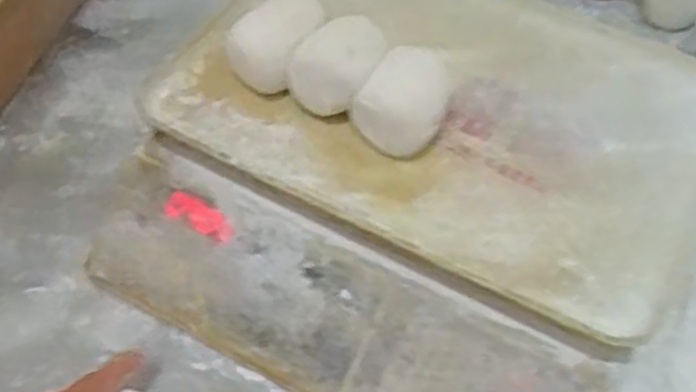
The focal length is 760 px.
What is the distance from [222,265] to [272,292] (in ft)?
0.12

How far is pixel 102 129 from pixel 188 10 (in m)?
0.14

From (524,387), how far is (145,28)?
17.51 inches

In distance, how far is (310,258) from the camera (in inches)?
18.19

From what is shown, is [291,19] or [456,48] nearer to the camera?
[291,19]

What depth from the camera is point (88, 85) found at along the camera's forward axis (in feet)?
2.04

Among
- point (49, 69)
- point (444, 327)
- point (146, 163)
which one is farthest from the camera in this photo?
point (49, 69)

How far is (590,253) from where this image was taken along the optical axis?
1.443 feet

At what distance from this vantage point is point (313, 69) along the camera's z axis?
462 millimetres

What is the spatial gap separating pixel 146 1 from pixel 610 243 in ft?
1.51

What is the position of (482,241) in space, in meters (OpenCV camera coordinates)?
(0.075, 0.027, 0.441)

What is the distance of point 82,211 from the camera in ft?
1.79

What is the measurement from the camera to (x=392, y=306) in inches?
17.63

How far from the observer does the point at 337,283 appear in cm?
45.6

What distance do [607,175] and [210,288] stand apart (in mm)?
254

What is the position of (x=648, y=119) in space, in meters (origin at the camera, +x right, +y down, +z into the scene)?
(0.186, -0.046, 0.503)

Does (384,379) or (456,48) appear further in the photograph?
(456,48)

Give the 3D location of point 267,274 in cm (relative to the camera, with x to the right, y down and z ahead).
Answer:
(-5.1, 4.9, 46.9)

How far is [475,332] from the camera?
43.4 centimetres

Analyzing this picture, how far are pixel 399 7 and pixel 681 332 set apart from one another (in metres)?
0.29

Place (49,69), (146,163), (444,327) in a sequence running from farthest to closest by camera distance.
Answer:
1. (49,69)
2. (146,163)
3. (444,327)

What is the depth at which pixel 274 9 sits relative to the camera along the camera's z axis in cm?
48.4

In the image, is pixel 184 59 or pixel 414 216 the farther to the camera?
pixel 184 59
